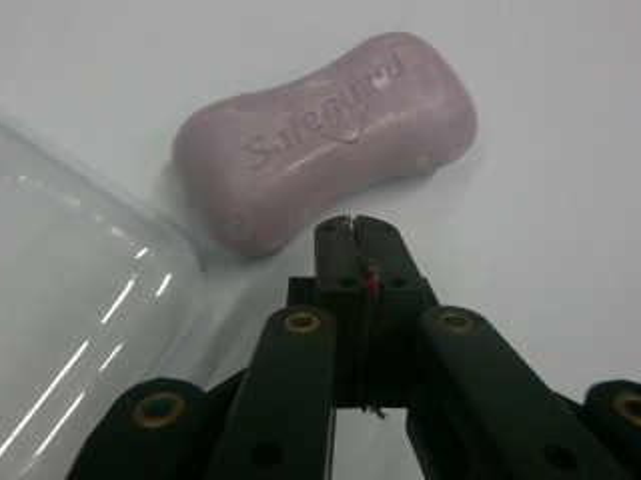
Query: If this image were a map with north pointing up, which of the lid or the soap bar would lie further north?
Result: The soap bar
Query: From the camera's view, a person staring at the soap bar hears 'look at the lid'. Which way do they turn, left or right?
Result: Left
Query: If your gaze crosses the photo side to side and lands on the lid later than the soap bar, which edge is it heading toward, left or right?
Result: Left
